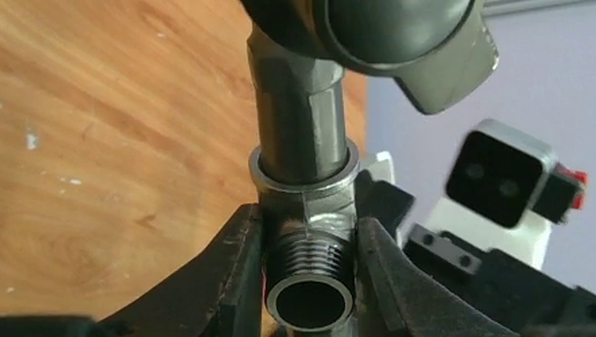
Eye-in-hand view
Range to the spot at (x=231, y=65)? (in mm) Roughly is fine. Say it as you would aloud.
Five hundred seventy millimetres.
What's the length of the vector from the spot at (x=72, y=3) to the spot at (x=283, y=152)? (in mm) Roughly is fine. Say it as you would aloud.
Three hundred sixteen millimetres.
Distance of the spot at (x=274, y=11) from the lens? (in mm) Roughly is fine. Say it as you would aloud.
Ninety-five millimetres.
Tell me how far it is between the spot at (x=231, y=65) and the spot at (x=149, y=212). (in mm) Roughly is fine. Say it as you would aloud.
One hundred ninety-two millimetres.
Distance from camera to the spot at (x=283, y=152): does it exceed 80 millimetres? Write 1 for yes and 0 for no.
1
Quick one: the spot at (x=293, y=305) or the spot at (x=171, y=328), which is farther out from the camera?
The spot at (x=293, y=305).
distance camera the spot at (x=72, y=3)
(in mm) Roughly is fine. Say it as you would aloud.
Three hundred eighty-three millimetres.
